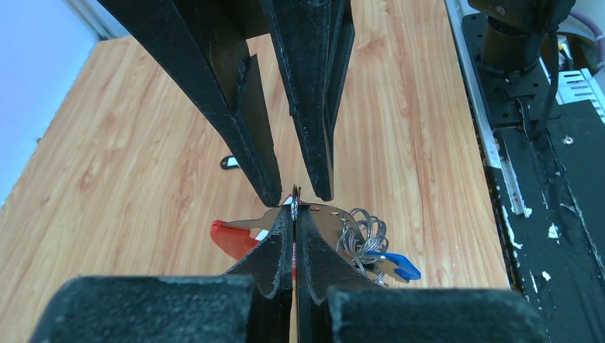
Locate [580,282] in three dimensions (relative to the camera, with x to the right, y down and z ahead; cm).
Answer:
(24.0, 9.5, 28.7)

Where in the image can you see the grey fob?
(295, 207)

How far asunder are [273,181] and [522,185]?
316mm

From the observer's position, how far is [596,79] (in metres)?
0.39

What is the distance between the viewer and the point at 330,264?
8.8 centimetres

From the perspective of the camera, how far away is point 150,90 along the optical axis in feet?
1.95

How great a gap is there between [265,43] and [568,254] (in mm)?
508

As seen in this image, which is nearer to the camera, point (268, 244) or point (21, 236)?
point (268, 244)

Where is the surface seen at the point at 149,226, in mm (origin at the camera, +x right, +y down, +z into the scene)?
(-202, 72, 435)

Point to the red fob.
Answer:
(231, 235)

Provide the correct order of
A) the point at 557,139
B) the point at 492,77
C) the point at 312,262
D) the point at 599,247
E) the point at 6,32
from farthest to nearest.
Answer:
the point at 6,32
the point at 492,77
the point at 557,139
the point at 599,247
the point at 312,262

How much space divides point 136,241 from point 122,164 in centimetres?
14.5

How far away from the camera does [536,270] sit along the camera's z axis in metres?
0.30

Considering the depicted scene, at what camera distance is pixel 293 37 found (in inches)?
3.76

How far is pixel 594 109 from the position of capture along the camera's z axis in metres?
0.36

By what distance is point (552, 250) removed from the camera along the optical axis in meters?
0.31

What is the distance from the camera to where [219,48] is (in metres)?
0.11

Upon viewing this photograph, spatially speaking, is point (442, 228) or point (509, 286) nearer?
point (509, 286)

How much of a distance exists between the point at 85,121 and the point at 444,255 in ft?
2.02

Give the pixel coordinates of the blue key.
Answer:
(395, 263)
